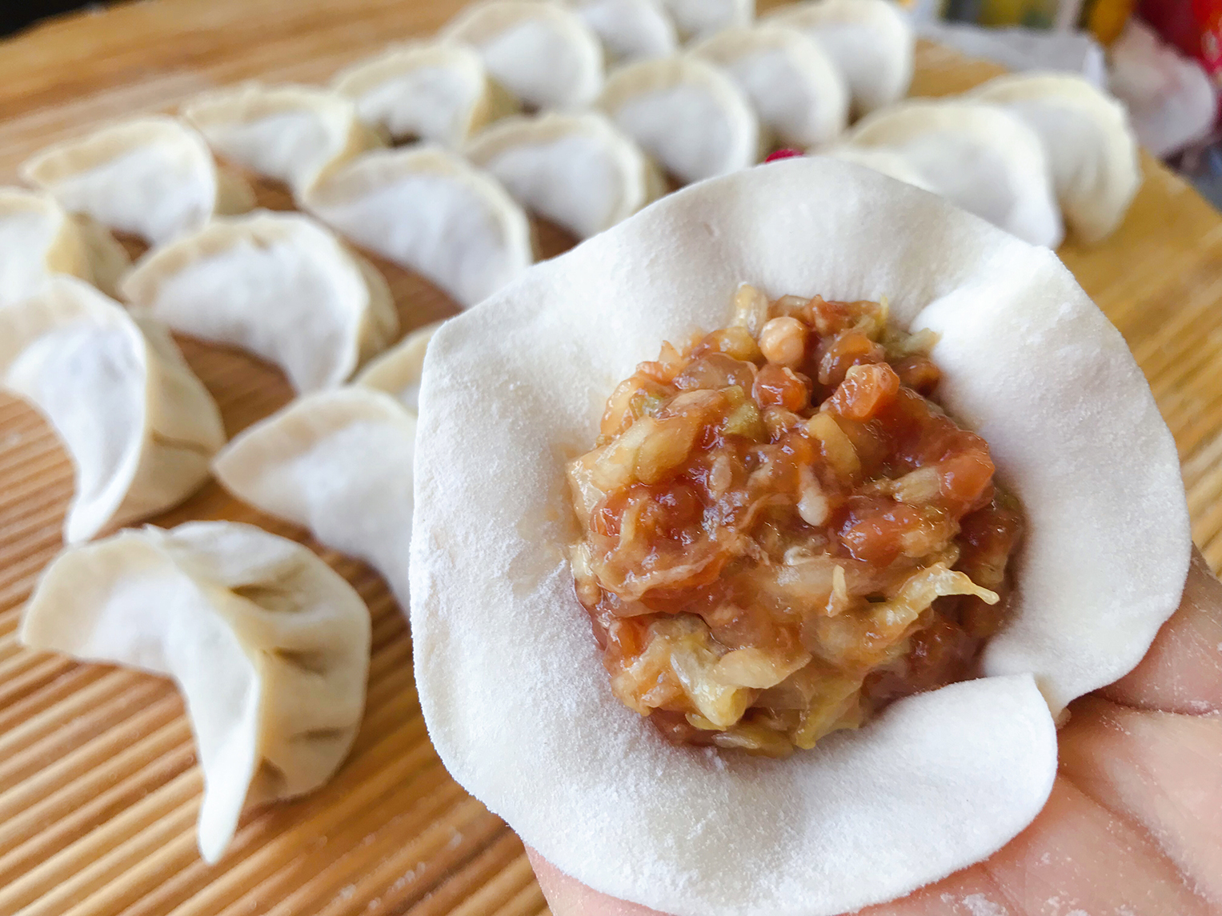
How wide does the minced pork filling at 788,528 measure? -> Approximately 5.0 cm
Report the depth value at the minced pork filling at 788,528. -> Approximately 11.2 cm
